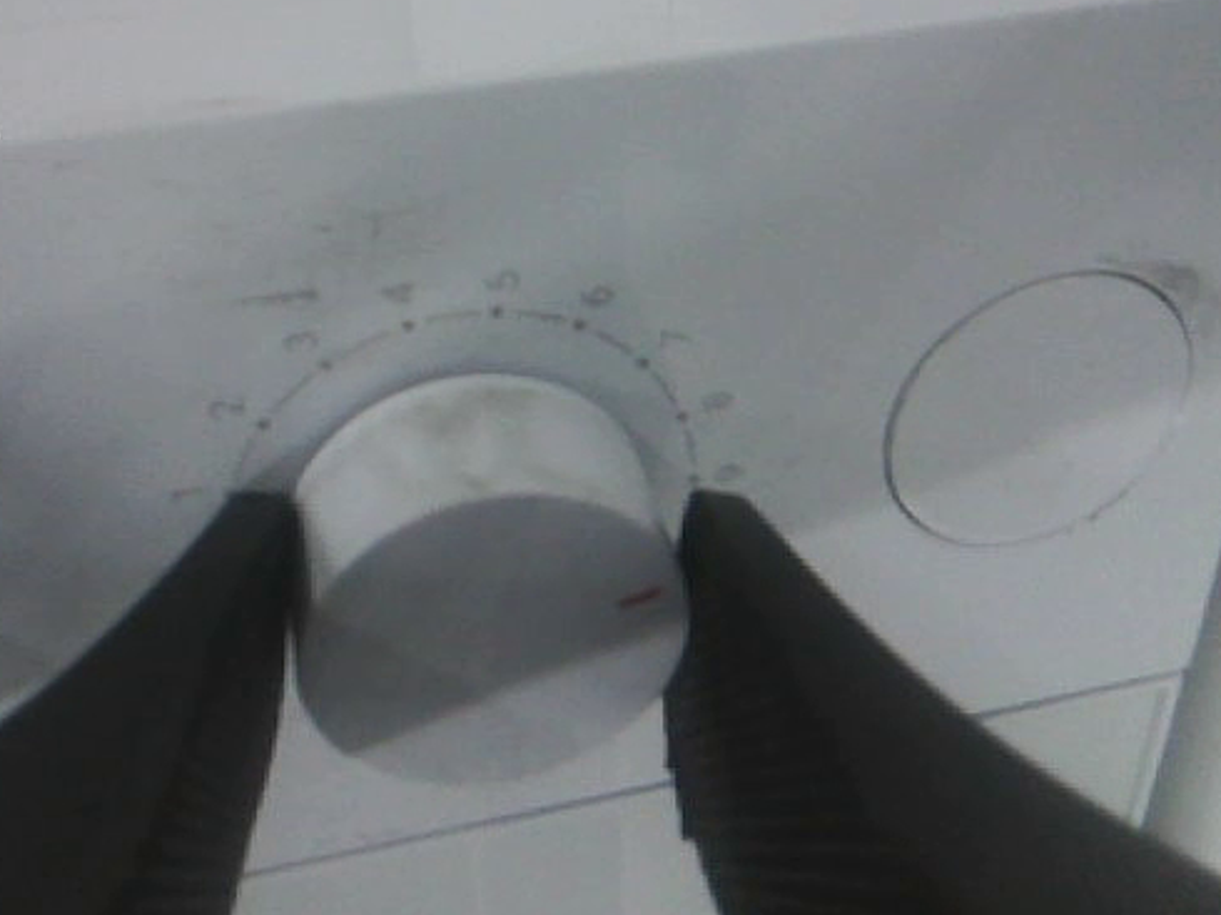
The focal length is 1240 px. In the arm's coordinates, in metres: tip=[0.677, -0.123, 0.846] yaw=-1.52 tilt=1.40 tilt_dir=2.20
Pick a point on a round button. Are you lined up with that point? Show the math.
Round button: at (1042, 407)
Where the gripper would land if it went straight down: (483, 599)
Error right in the image ≈ -0.009 m, after correcting for the viewing angle (in raw pixels, the point is right of the landing spot)
Error up in the image ≈ 0.001 m
Image right, in the arm's axes = (cos(yaw), sin(yaw)) = (cos(-1.52), sin(-1.52)) = (0.051, -0.999)
Image up, in the arm's axes = (-sin(yaw), cos(yaw)) = (0.999, 0.051)
Move = error right × image right + error up × image up = -0.009 × (0.051, -0.999) + 0.001 × (0.999, 0.051) = (0.001, 0.009) m
New position = tip + move = (0.677, -0.123) + (0.001, 0.009) = (0.678, -0.114) m
Distance to move = √(0.001² + 0.009²) = 0.009 m
Lined up (within 0.02 m)? 0.009 < 0.02, so yes
